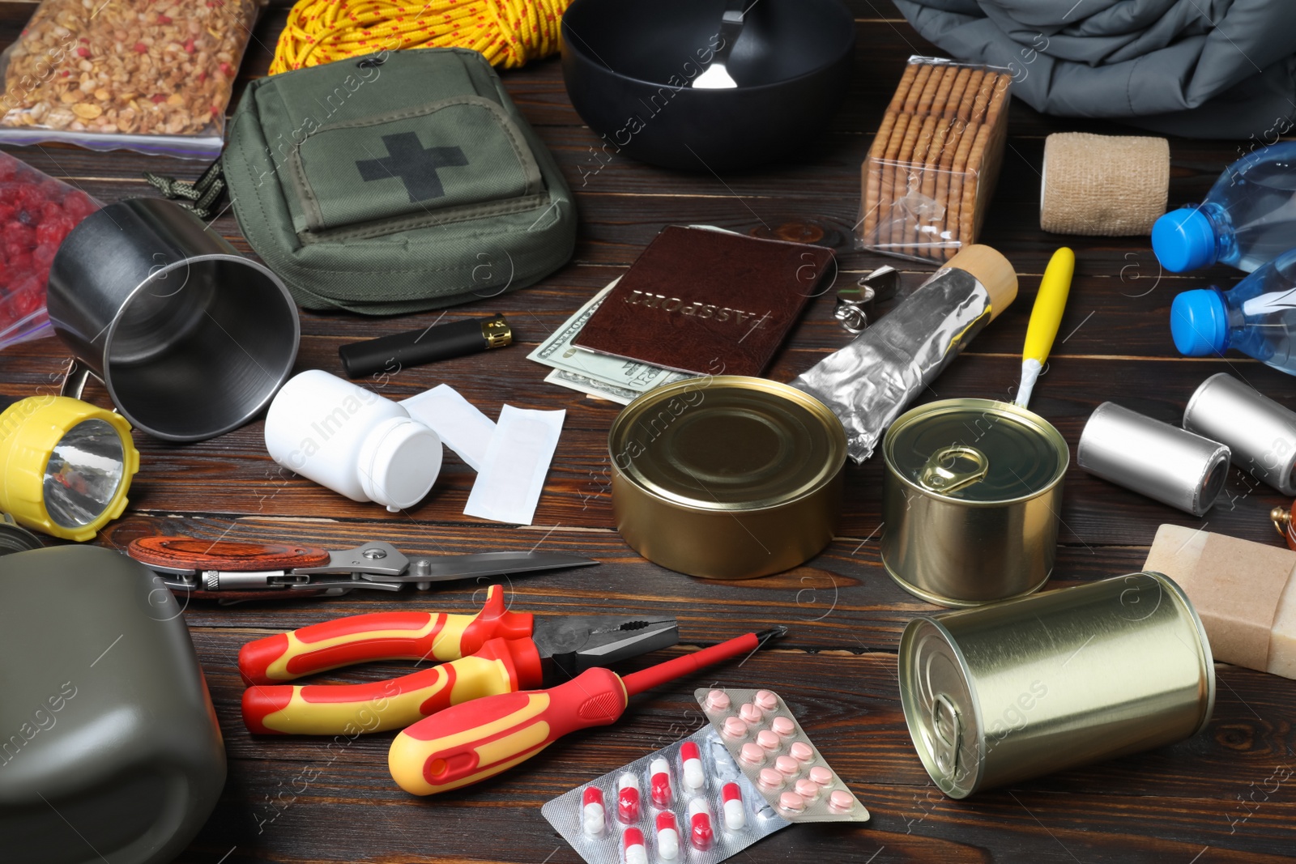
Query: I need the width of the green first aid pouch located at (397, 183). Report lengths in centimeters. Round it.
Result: 18
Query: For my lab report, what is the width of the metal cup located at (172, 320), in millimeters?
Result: 89
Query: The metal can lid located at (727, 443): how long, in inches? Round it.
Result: 4
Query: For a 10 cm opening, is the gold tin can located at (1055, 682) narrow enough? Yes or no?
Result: Yes
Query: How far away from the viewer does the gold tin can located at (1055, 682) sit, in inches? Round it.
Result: 25
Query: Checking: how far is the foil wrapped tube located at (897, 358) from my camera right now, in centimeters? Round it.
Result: 82
